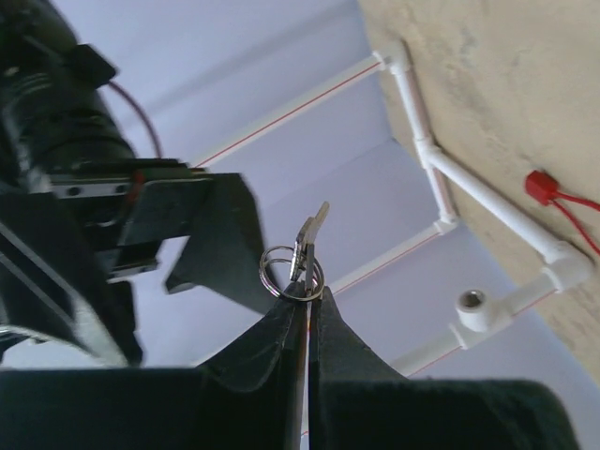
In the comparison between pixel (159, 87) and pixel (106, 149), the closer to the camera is pixel (106, 149).
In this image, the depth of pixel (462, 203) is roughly 76.5 centimeters.
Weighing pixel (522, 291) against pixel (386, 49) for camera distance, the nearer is pixel (522, 291).
